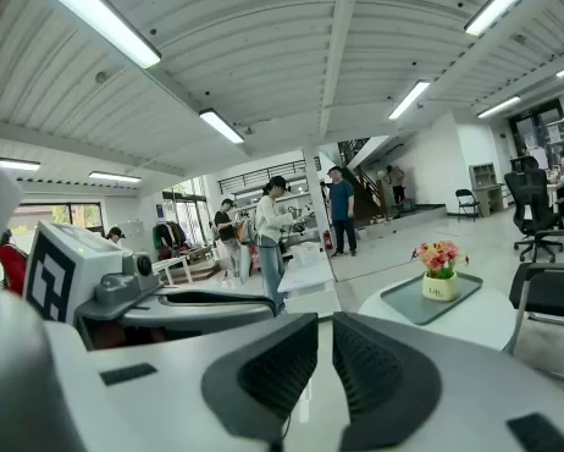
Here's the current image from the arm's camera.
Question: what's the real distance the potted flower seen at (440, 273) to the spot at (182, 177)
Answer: 18ft.

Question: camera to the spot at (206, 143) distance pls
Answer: 12ft.

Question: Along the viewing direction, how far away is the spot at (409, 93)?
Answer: 6ft.

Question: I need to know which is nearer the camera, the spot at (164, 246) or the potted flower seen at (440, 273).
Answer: The potted flower seen at (440, 273).

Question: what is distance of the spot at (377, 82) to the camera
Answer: 8ft.

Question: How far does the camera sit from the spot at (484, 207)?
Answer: 9ft.

